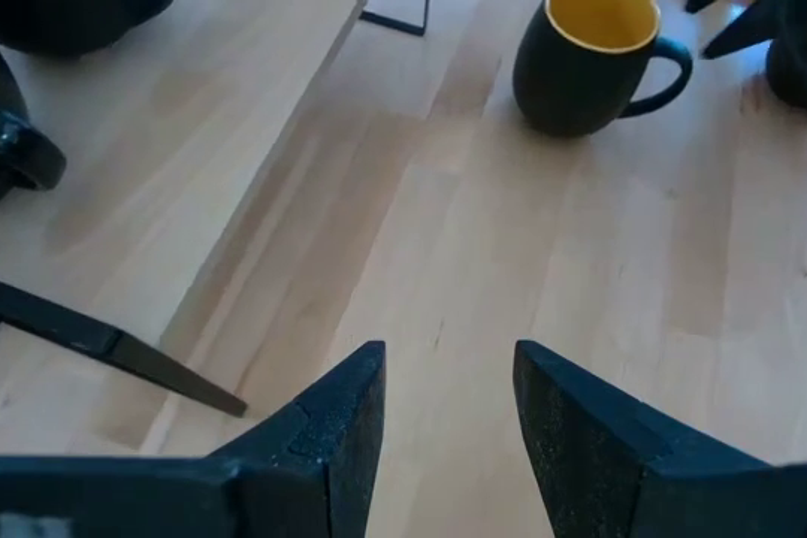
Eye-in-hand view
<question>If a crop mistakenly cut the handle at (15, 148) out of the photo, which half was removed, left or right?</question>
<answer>Left.</answer>
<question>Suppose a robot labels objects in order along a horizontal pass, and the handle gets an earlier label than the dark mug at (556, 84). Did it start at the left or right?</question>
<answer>Left.</answer>
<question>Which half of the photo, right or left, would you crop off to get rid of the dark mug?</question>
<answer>Right.</answer>
